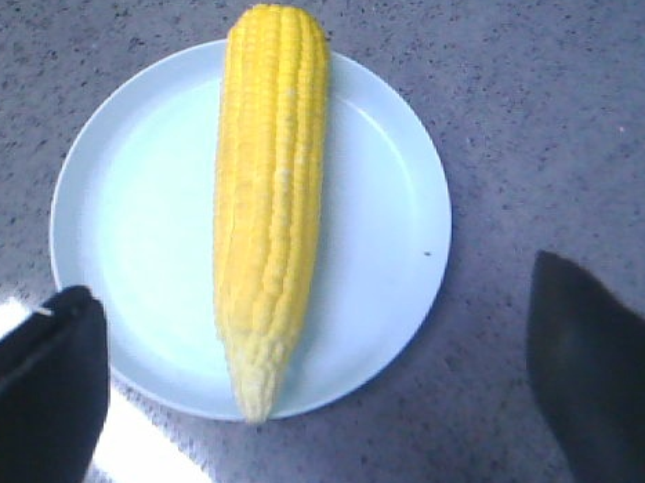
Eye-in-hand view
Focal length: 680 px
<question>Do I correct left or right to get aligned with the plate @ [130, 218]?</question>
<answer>Going by the photo, left.</answer>
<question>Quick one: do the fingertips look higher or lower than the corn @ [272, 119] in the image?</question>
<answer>In the image, the fingertips appear lower than the corn @ [272, 119].</answer>
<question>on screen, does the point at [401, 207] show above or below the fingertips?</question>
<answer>In the picture, the point at [401, 207] is above the fingertips.</answer>
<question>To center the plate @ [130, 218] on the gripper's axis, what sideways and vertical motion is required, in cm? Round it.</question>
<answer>The gripper should go 9 cm left and 8 cm down.</answer>
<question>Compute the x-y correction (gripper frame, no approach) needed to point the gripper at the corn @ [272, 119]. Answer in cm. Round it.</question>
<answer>The in-plane displacement from the gripper axis to the corn @ [272, 119] amounts to 2 cm left and 2 cm down.</answer>
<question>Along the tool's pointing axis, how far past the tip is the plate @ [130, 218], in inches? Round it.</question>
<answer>It's 8 in.</answer>
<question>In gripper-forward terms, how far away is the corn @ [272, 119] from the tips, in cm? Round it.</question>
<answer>18 cm ahead.</answer>
